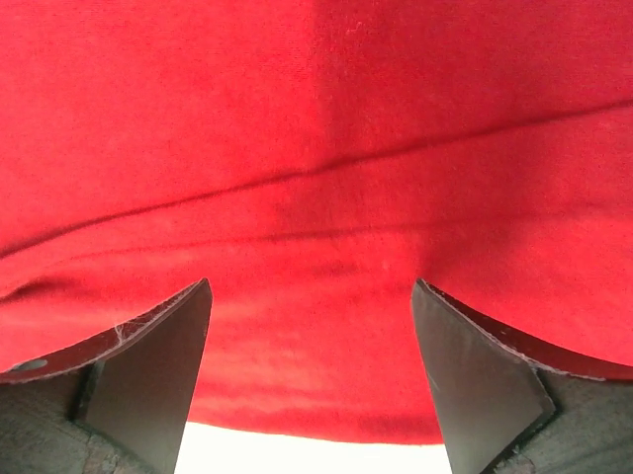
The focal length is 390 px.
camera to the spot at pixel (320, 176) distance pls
~0.156 meters

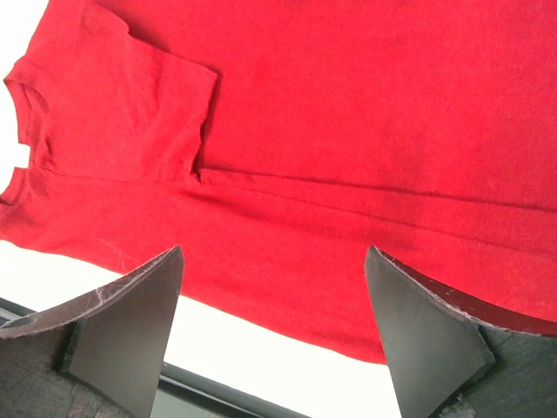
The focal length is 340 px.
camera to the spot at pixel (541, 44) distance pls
~0.244 meters

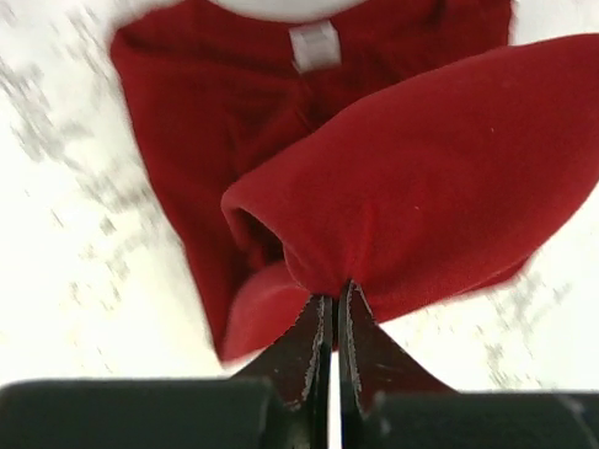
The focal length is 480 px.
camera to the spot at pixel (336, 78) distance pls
~0.277 meters

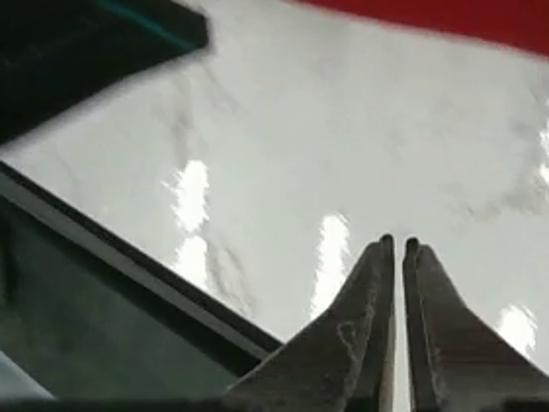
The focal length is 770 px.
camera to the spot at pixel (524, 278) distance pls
~0.234 meters

